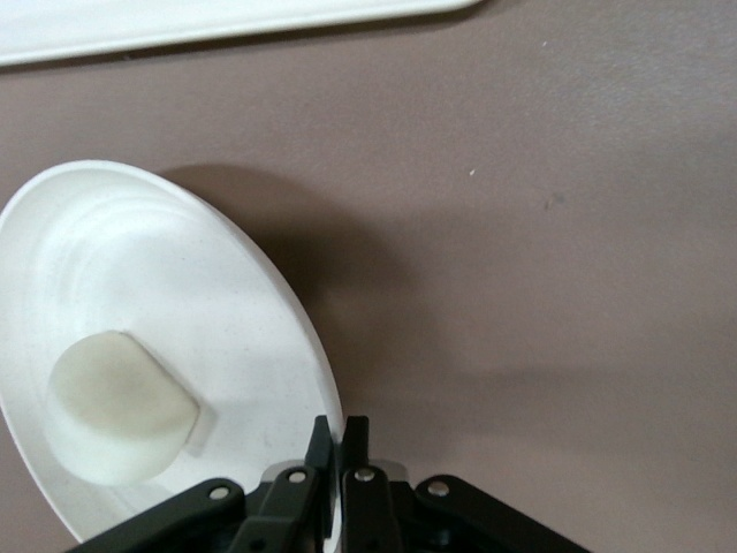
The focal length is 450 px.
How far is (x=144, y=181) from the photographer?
0.526ft

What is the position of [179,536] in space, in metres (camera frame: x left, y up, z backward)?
(0.042, -0.056, -0.095)

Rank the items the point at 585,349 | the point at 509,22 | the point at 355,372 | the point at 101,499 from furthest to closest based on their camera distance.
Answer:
the point at 101,499, the point at 355,372, the point at 585,349, the point at 509,22

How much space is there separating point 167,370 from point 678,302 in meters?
0.212

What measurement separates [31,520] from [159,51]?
0.284 meters

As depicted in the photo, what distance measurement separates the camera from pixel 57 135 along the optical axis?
0.655 feet

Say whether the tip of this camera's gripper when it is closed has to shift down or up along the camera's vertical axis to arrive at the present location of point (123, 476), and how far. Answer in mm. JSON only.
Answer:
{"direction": "down", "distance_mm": 23}

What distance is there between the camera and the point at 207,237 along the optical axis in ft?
0.573

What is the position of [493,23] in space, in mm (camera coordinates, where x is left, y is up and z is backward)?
(-41, 86, -148)

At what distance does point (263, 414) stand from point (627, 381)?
0.146 metres

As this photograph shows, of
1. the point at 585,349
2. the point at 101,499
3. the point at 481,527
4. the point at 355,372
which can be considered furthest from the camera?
the point at 101,499

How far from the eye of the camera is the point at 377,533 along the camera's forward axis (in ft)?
0.288

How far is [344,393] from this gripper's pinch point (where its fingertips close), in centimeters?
3.3

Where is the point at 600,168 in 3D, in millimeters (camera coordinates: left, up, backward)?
(-78, 37, -151)

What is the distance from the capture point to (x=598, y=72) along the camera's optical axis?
0.475 feet

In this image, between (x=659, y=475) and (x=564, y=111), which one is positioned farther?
(x=659, y=475)

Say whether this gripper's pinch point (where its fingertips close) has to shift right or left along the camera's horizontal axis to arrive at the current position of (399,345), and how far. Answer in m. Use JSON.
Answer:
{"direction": "right", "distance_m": 0.022}

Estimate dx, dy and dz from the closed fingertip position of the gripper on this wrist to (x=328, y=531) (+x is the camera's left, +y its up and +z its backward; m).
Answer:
(0.002, -0.014, 0.035)

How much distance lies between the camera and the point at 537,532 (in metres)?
0.093

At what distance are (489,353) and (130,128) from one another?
17.8cm

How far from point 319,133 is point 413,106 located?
37 mm

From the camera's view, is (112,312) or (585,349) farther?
(112,312)

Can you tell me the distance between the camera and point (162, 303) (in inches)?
7.59

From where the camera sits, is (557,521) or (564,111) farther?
(557,521)

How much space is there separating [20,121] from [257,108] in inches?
4.70

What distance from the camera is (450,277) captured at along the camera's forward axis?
6.81 inches

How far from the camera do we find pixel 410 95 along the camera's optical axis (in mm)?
160
